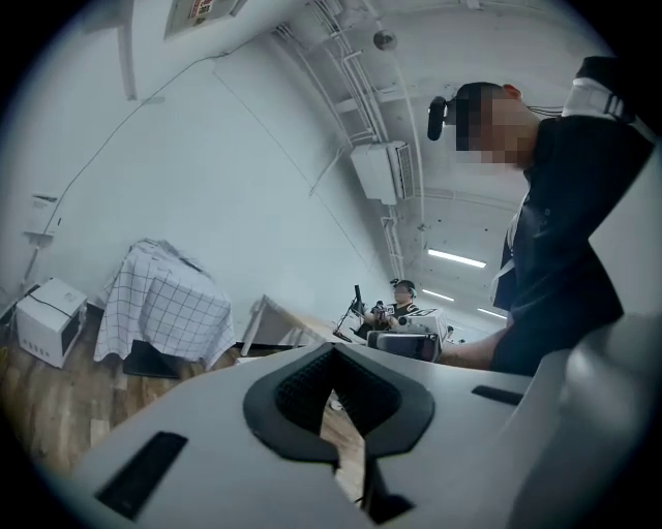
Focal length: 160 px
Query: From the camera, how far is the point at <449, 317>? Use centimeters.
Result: Somewhere near 528.7 centimeters.
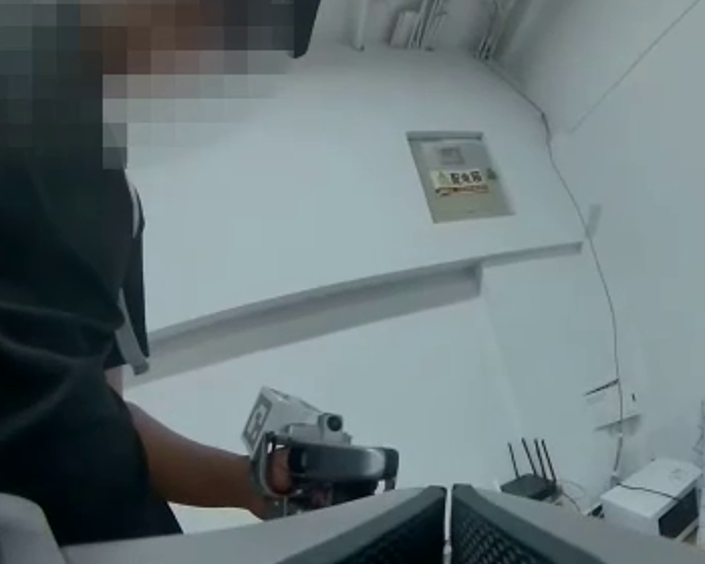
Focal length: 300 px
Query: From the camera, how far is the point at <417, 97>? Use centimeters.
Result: Somewhere near 166.7 centimeters.
